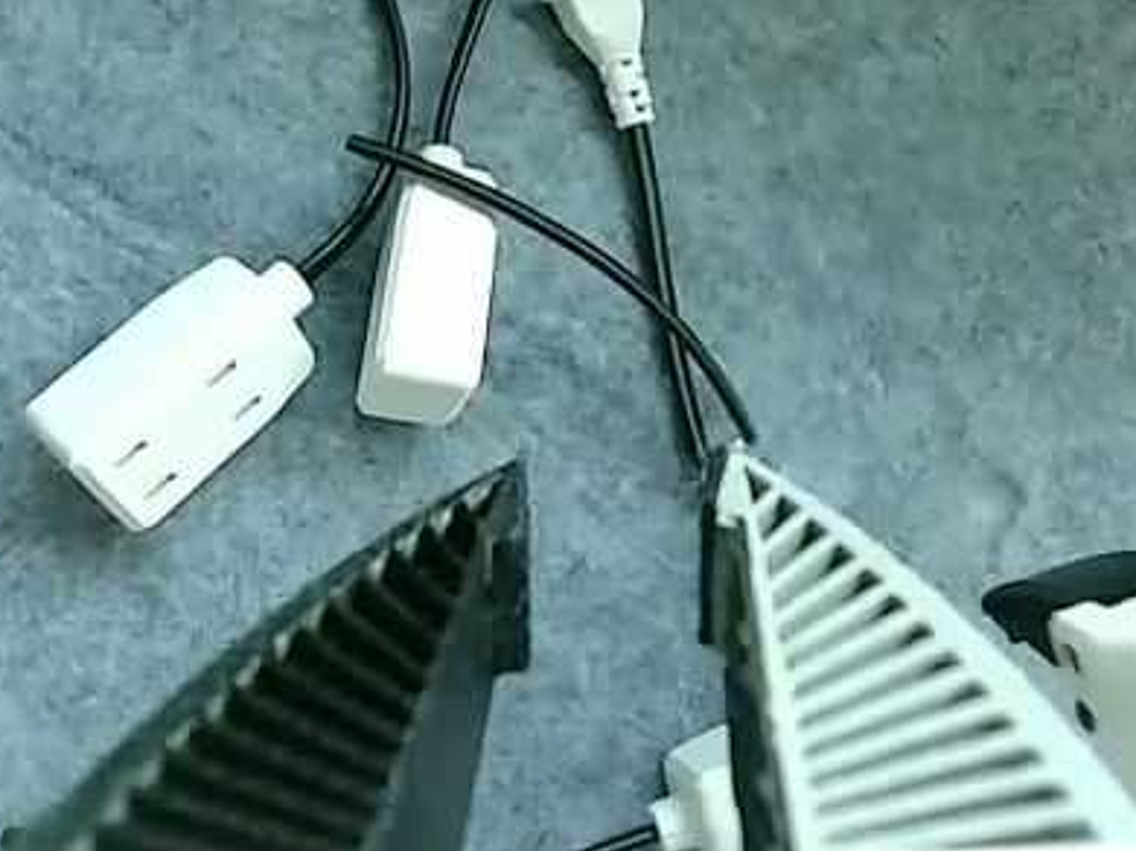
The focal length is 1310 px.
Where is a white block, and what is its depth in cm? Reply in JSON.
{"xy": [420, 289], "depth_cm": 25.7}
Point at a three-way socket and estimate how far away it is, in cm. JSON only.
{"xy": [176, 389], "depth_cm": 24.5}
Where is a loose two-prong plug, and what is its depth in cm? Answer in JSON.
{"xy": [604, 1], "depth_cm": 30.3}
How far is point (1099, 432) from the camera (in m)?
0.325
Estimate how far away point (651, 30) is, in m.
0.313
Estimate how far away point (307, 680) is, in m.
0.099
